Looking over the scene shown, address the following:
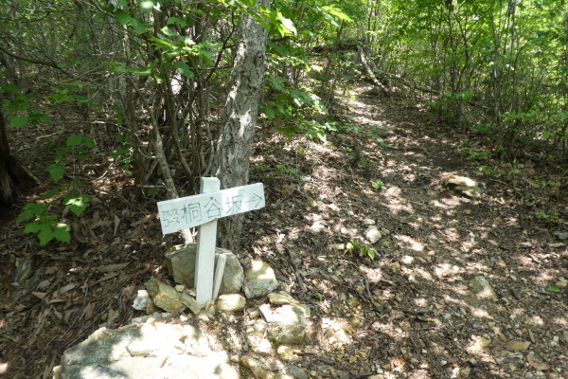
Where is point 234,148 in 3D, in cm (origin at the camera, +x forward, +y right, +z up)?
(296, -44, 36)

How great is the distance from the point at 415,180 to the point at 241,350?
4457 mm

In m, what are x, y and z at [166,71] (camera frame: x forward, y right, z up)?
(2.52, -0.88, 0.88)

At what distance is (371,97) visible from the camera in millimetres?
10445

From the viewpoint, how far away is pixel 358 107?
30.0ft

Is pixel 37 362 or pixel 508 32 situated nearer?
pixel 37 362

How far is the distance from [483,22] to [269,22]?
21.5ft

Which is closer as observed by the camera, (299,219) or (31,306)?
(31,306)

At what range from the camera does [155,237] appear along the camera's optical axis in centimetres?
362

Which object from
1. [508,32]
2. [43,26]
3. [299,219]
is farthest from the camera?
[508,32]

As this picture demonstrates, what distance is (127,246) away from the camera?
141 inches

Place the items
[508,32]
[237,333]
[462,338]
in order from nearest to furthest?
[237,333]
[462,338]
[508,32]

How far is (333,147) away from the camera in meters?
6.32

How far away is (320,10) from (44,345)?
3.41 metres

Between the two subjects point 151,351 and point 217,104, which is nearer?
point 151,351

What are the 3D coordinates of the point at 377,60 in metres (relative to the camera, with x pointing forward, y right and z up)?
(12.02, 3.34, 4.63)

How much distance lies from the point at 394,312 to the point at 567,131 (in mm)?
4948

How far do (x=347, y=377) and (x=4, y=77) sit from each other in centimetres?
580

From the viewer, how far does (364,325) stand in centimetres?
309

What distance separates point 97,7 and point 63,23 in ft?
6.00

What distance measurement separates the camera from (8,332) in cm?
298

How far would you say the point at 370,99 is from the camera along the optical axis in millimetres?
10195

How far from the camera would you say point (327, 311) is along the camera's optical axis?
3.13 meters
